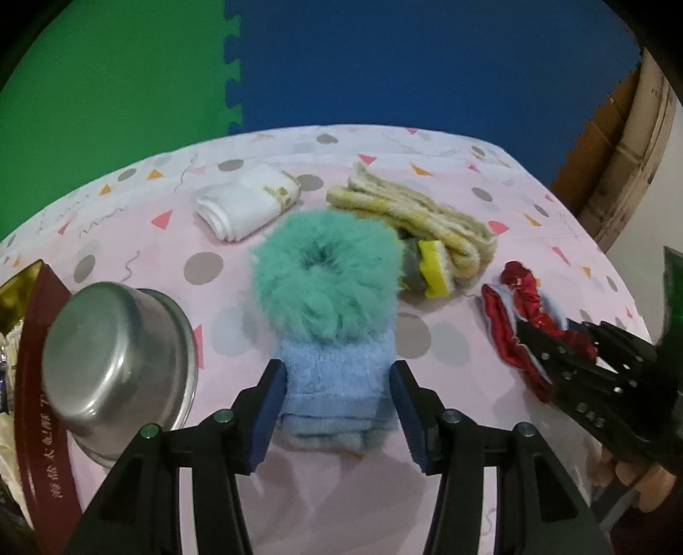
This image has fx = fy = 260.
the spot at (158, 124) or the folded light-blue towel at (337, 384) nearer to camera Comparing how far the spot at (158, 124) and the folded light-blue towel at (337, 384) are from the camera, the nearer is the folded light-blue towel at (337, 384).
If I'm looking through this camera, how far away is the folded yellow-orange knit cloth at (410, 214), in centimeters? From where the picture was taken, the folded yellow-orange knit cloth at (410, 214) is about 15.2 cm away.
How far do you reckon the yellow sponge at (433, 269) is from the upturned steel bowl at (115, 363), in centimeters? The upturned steel bowl at (115, 363) lies at a distance from the yellow sponge at (433, 269) of about 17.5 cm.
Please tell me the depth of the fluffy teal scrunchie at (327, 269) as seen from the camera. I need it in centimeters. The fluffy teal scrunchie at (327, 269) appears at a camera distance of 12.7 cm.
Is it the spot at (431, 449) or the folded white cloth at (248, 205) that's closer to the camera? Checking the spot at (431, 449) against the folded white cloth at (248, 205), the one with less depth is the spot at (431, 449).
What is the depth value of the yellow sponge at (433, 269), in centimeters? The camera is separated from the yellow sponge at (433, 269) by 14.0 cm.
